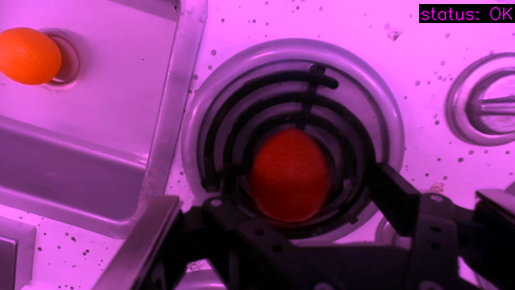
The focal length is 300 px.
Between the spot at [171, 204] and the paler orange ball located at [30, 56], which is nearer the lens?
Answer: The spot at [171, 204] is closest.
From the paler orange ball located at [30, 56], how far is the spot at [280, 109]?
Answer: About 19.8 cm, straight-line.
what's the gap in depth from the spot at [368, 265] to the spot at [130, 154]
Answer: That's about 18.9 cm.
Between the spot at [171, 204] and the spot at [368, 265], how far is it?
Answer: It's about 7.1 cm.
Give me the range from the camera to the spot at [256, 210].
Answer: 16.9 cm or so.
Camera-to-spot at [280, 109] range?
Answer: Depth: 17.0 cm.
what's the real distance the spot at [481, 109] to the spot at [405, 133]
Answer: Approximately 4.0 cm.
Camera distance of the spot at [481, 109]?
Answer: Approximately 16.8 cm.
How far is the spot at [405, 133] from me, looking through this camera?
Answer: Approximately 18.5 cm.
